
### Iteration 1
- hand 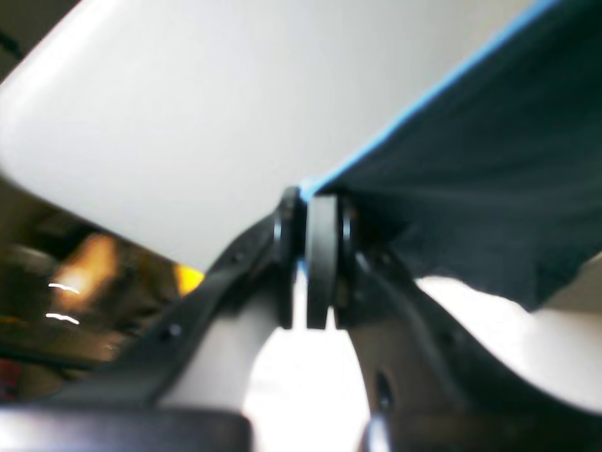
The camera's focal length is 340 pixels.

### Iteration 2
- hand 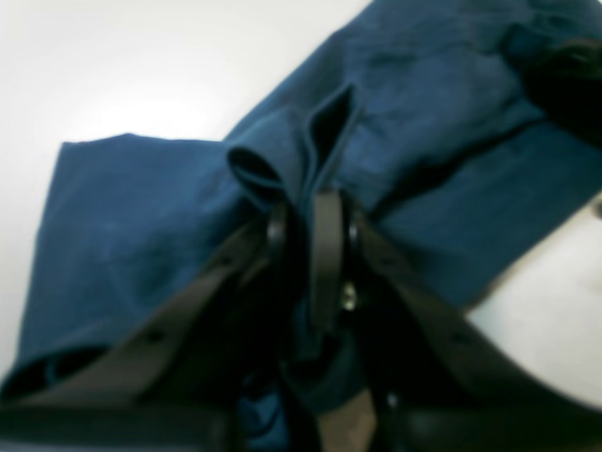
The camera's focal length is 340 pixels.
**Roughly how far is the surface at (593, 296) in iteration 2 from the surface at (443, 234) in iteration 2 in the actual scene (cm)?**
9.8 cm.

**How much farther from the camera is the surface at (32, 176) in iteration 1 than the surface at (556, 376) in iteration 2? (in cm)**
18.8 cm.

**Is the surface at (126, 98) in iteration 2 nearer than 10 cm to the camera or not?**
Nope.

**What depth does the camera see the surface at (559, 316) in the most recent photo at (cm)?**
17.9 cm.

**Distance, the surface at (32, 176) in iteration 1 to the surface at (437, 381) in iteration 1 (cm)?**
44.0 cm.

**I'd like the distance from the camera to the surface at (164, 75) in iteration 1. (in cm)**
33.0 cm.

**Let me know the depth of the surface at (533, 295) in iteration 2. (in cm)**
18.1 cm.

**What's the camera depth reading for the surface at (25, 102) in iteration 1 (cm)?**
32.1 cm.

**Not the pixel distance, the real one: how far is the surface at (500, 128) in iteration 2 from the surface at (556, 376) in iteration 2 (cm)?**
13.4 cm.

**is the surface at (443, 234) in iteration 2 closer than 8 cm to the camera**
Nope.

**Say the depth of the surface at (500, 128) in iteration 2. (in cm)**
17.0 cm.

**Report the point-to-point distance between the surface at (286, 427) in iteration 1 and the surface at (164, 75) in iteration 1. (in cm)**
49.5 cm.

